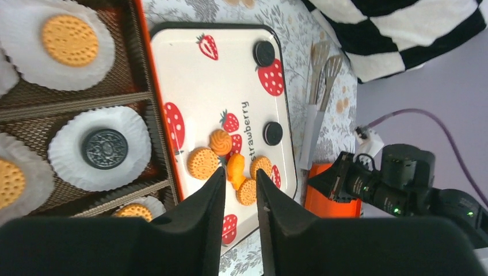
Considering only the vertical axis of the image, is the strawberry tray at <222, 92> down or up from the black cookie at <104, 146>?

Up.

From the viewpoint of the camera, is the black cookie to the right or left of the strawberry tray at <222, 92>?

Left.

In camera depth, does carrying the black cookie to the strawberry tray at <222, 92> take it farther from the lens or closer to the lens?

Farther.

